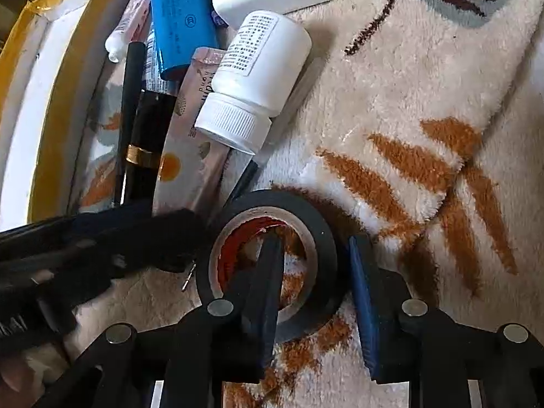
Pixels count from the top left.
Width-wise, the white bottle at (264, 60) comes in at 31 millimeters.
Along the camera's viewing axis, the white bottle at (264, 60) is 132 millimeters out.
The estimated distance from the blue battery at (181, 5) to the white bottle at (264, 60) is 82 millimeters.
